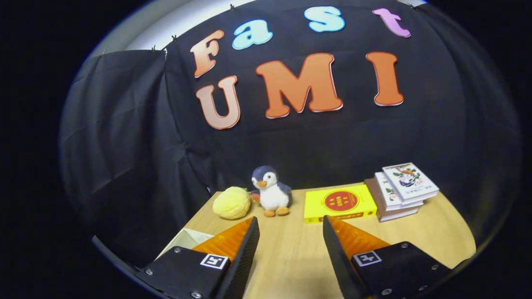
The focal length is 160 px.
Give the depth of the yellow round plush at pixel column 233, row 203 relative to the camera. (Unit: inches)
That's 22.3 in.
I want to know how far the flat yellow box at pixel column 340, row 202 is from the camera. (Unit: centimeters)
Looks like 52.4 cm.
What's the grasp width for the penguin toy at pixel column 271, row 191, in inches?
About 4.6 in.
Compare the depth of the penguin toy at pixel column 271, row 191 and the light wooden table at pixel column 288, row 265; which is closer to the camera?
The light wooden table is closer.
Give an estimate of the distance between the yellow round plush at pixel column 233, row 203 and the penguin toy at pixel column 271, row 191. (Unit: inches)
About 6.4 in apart.
